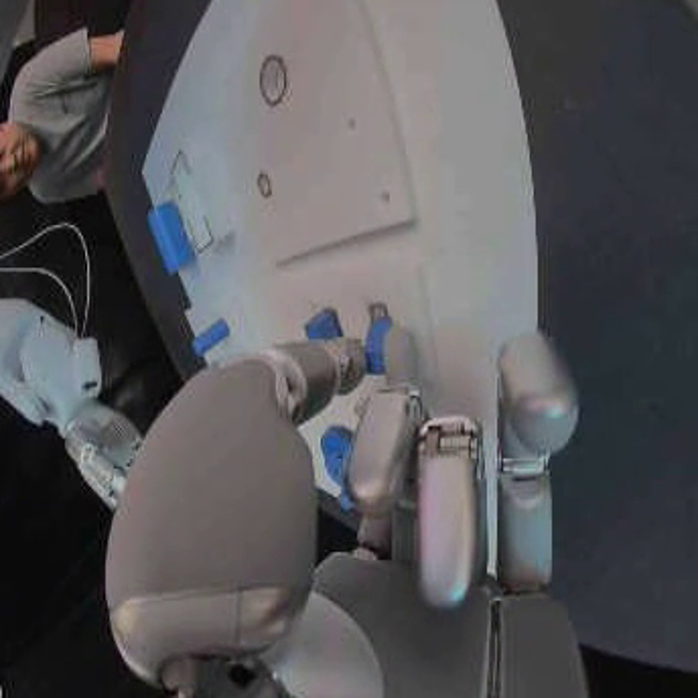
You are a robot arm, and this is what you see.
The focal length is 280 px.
foreground pick, the surface at (197, 283) vs the surface at (313, 274) - The surface at (313, 274).
the surface at (238, 132) range from camera - 15.3 cm.
front-most of the surface at (283, 179), the surface at (453, 250) - The surface at (453, 250).
measured depth of the surface at (437, 270) - 12.5 cm.
